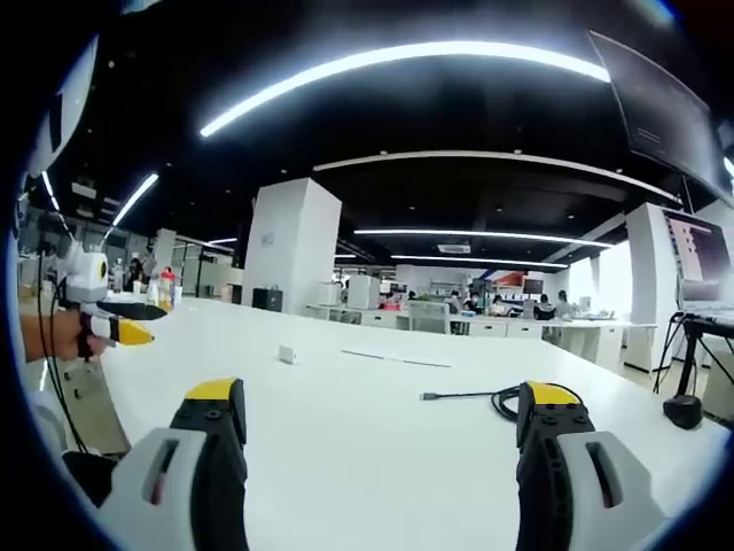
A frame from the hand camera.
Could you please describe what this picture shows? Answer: A wide fisheye view of an open-plan office, with two yellow-tipped gripper fingers in front of a white table holding a few small items, and people at desks in the background.
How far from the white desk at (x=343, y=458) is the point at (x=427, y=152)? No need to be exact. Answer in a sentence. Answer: I'd say 3.1 m.
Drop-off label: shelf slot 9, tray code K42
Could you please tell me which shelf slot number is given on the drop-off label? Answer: Slot 9
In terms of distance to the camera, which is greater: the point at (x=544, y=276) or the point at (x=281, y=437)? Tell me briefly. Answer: The point at (x=544, y=276), I'd say.
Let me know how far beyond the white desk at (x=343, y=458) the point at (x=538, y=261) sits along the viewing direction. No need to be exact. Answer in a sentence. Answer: The gap is 5.1 m.
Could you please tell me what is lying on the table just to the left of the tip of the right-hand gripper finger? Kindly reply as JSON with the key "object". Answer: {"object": "black cable"}
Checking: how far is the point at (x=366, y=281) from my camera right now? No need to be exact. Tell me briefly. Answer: Around 2.8 m.
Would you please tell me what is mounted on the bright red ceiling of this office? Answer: The ceiling is black, with strip lights.
